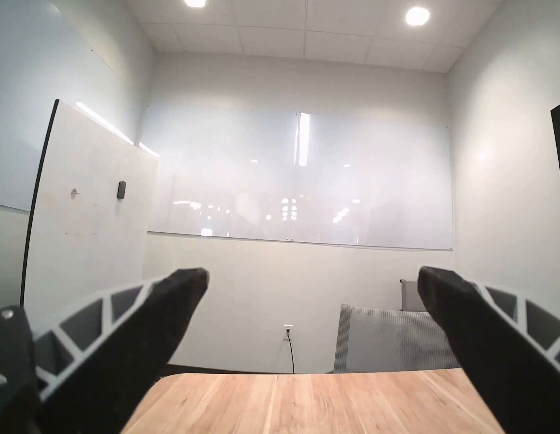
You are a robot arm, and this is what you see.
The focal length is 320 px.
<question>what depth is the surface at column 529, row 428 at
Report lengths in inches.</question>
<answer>2.2 in.</answer>
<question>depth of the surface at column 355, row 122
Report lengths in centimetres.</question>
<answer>291.4 cm.</answer>
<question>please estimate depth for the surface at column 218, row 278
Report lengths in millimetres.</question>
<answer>2778 mm.</answer>
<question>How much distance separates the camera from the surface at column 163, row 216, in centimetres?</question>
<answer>288.6 cm.</answer>
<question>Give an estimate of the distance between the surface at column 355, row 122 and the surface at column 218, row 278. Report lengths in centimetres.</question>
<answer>189.9 cm.</answer>
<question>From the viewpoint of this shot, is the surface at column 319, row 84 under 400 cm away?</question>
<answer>Yes.</answer>
